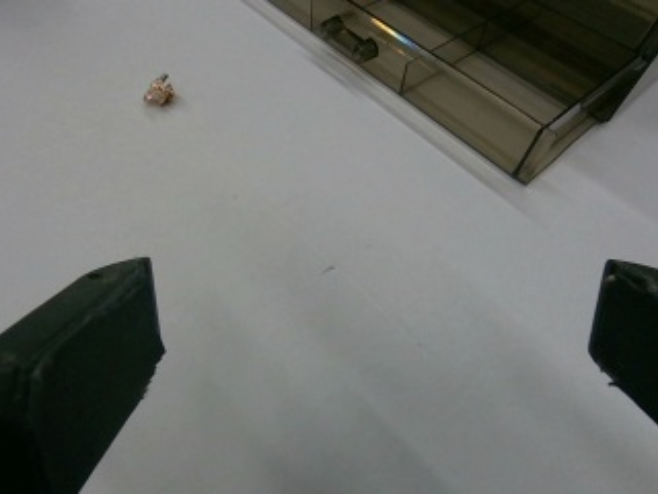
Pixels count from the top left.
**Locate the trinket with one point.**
(157,93)

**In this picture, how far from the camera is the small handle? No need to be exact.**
23cm or so.

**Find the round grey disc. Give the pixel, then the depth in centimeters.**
There isn't a round grey disc in this view.

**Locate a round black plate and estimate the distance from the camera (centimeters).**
The camera can't see the round black plate from here.

